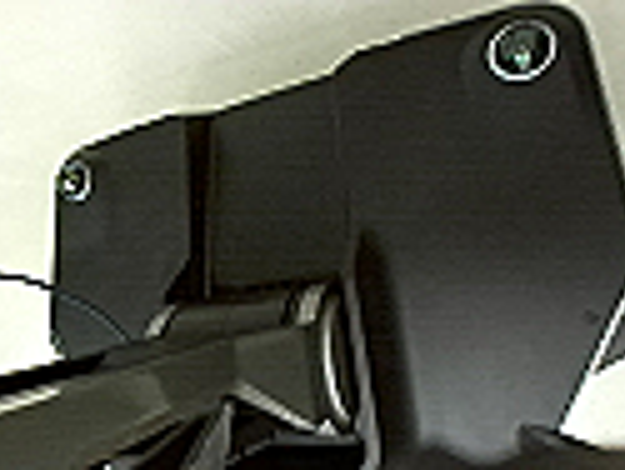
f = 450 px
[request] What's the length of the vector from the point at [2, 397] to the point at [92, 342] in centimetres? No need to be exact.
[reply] 41 centimeters
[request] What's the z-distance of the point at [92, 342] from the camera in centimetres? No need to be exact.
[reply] 56 centimeters
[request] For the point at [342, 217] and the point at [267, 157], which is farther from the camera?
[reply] the point at [267, 157]
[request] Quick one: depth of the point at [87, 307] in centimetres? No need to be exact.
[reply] 56 centimeters
